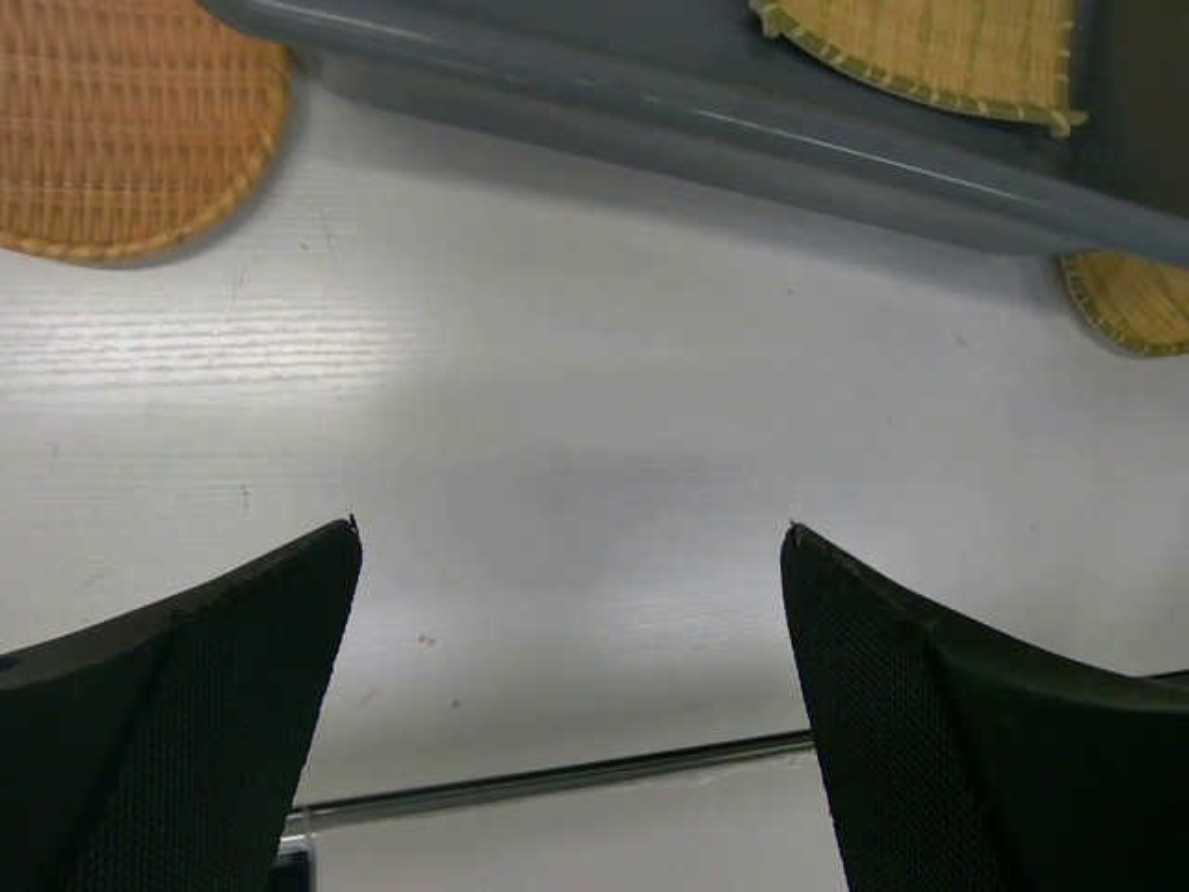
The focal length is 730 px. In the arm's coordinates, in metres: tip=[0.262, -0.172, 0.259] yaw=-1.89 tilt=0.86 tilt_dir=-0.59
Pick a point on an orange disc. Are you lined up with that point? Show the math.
Orange disc: pixel (121, 121)
Spot straight below the gripper: (446, 457)
Gap right in the picture ≈ -0.146 m
Gap up in the picture ≈ 0.155 m
Picture right, in the arm's axes = (cos(yaw), sin(yaw)) = (cos(-1.89), sin(-1.89)) = (-0.314, -0.949)
Picture up, in the arm's axes = (-sin(yaw), cos(yaw)) = (0.949, -0.314)
Move = gap right × picture right + gap up × picture up = -0.146 × (-0.314, -0.949) + 0.155 × (0.949, -0.314) = (0.193, 0.090) m
Goal = tip + move = (0.262, -0.172) + (0.193, 0.090) = (0.455, -0.082) m
Length of the move = √(0.193² + 0.090²) = 0.213 m
Lined up (within 0.02 m)? 0.213 ≥ 0.02, so no
